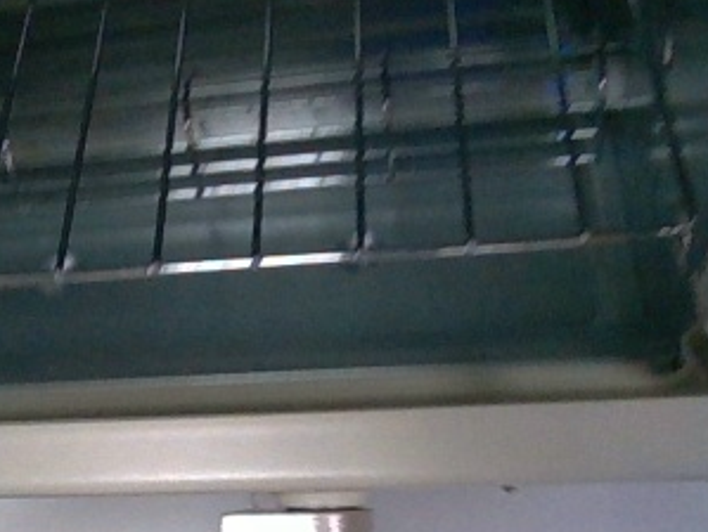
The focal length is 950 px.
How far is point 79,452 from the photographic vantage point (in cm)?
14.5

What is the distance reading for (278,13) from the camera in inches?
11.93

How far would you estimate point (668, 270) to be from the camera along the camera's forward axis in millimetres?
219

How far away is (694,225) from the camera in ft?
0.657

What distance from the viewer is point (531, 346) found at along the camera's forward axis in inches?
9.19

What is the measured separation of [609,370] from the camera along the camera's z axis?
0.751 ft

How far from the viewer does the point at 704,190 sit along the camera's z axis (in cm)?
19.7

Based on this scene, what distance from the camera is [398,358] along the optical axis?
0.763ft
